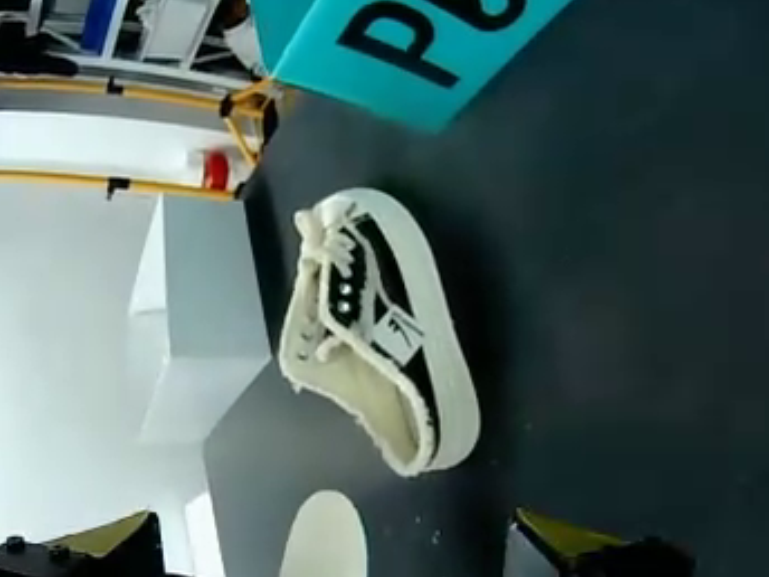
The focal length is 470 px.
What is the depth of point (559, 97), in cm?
26.0
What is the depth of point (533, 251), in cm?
29.1
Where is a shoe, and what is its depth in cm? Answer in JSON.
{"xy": [367, 338], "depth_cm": 32.1}
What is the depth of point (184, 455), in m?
1.704
